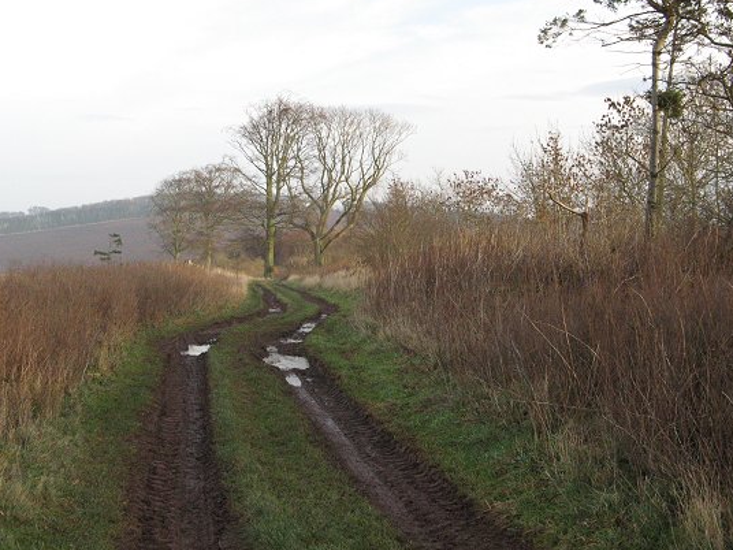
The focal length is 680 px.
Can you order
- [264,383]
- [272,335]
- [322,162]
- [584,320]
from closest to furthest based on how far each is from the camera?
[584,320] < [264,383] < [272,335] < [322,162]

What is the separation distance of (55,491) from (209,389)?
512cm

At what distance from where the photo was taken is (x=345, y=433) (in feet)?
29.0

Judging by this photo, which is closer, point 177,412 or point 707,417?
point 707,417

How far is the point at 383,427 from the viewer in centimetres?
887

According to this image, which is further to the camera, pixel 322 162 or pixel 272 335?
pixel 322 162

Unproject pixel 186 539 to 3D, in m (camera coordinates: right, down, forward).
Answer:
(-1.46, 2.14, 5.47)

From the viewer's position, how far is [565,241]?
11822mm

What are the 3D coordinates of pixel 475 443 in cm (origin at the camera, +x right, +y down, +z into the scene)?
(121, 189, 763)

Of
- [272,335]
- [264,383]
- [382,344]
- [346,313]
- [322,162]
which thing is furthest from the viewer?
[322,162]

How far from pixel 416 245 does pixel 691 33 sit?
1535 cm

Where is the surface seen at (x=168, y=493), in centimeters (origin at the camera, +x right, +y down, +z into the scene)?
(-193, 213, 658)

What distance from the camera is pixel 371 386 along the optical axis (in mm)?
11276

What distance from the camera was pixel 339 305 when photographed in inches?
1053

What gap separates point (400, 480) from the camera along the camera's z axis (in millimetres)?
6984

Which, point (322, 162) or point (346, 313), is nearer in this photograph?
point (346, 313)

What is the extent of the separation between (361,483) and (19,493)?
3.14m

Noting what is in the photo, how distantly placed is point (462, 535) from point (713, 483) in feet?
6.33

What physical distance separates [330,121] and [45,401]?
41402 mm

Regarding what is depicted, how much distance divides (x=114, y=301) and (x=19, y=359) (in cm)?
722

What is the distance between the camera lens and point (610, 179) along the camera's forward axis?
55.8 feet

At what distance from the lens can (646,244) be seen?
990cm

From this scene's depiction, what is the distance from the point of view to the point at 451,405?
29.6 feet
